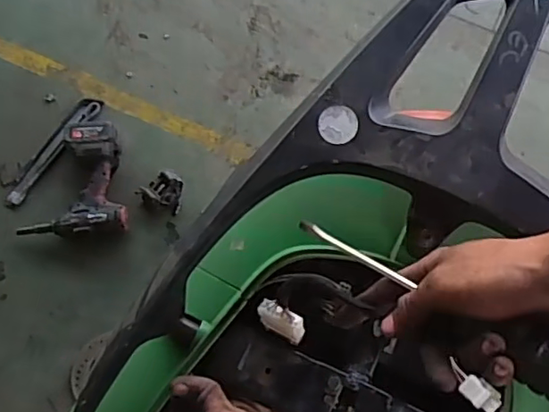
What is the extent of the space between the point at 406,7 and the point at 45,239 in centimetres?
104.9

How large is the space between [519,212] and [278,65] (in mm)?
1098

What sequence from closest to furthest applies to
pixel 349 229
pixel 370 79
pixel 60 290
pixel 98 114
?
pixel 370 79 → pixel 349 229 → pixel 60 290 → pixel 98 114

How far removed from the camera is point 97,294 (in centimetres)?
128.0

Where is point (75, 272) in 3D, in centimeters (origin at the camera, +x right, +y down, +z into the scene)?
(-43.6, 14.5, 127.4)

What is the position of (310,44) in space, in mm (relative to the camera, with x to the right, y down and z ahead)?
(92, -415, 1494)

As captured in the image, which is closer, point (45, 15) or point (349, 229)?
point (349, 229)

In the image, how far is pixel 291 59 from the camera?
1475 millimetres

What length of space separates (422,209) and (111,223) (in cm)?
93.3

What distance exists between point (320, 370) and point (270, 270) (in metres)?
0.09

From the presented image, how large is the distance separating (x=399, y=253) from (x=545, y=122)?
1.11 metres

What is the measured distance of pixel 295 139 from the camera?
18.37 inches

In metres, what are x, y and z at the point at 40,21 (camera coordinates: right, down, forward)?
(-0.621, -0.490, 1.542)

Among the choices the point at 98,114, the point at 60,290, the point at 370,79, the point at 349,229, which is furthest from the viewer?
the point at 98,114

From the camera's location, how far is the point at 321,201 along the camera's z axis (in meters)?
0.52

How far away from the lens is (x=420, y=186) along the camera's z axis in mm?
460

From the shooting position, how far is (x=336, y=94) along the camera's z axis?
46.6cm

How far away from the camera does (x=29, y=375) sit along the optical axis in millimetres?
1199

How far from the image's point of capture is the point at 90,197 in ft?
4.28

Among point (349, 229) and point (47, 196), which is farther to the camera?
point (47, 196)

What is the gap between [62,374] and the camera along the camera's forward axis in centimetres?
120.3

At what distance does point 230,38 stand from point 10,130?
0.59 meters

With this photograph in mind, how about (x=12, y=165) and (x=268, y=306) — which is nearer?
(x=268, y=306)
